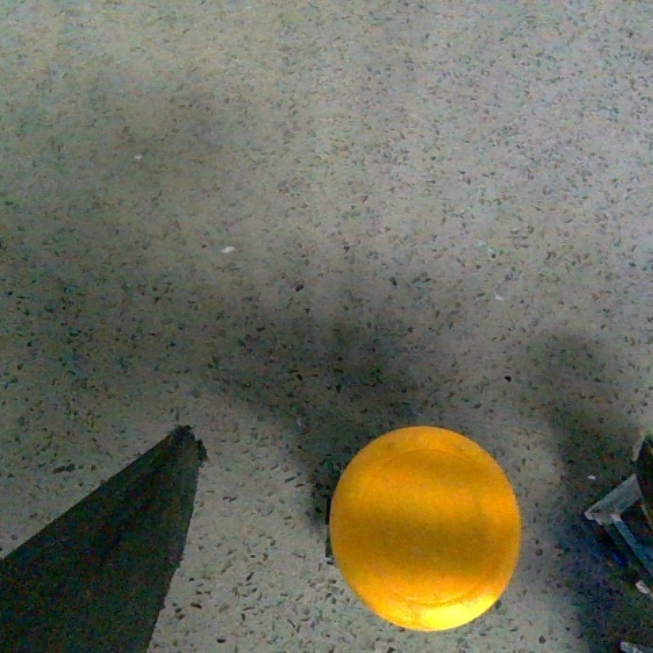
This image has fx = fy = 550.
the yellow button at (423,529) depth value = 0.10m
